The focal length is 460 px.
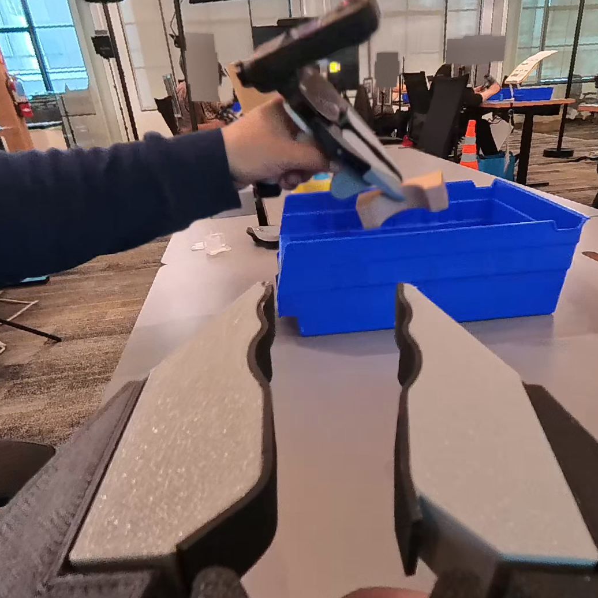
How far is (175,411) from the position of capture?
0.285 feet

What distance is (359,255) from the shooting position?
1.379ft

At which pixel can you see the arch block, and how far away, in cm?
(421,191), 47.1 cm

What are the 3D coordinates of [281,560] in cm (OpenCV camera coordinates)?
(-0.8, 14.0, 24.0)

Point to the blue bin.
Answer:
(418, 275)

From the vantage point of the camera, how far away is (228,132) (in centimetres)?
45.5

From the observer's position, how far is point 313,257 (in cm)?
42.0

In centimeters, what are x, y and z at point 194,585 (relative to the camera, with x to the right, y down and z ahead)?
(-1.3, 3.7, 5.8)

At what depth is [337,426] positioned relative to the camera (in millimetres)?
334

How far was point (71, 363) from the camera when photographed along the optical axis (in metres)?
2.036

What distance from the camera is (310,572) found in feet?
0.755

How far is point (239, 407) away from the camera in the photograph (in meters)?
0.087
